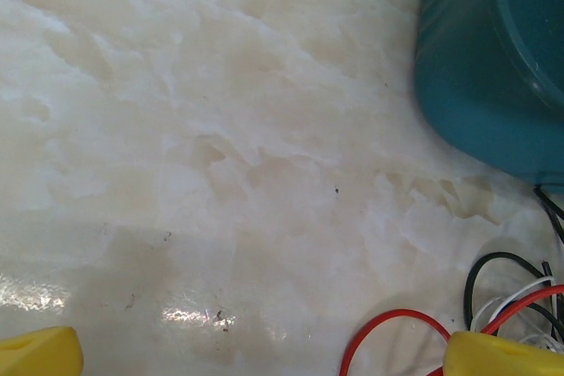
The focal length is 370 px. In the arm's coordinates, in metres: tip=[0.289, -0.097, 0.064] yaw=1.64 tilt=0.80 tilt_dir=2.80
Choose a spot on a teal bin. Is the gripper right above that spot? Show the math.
Teal bin: pixel (490, 55)
Where the gripper would land: (210, 336)
Error right in the picture ≈ 0.096 m
Error up in the picture ≈ 0.111 m
Picture right, in the arm's axes = (cos(yaw), sin(yaw)) = (cos(1.64), sin(1.64)) = (-0.069, 0.998)
Picture up, in the arm's axes = (-sin(yaw), cos(yaw)) = (-0.998, -0.069)
Move = error right × picture right + error up × picture up = 0.096 × (-0.069, 0.998) + 0.111 × (-0.998, -0.069) = (-0.117, 0.088) m
Target = tip + move = (0.289, -0.097) + (-0.117, 0.088) = (0.172, -0.009) m
Distance to move = √((-0.117)² + 0.088²) = 0.146 m
Lined up (within 0.02 m)? 0.146 ≥ 0.02, so no
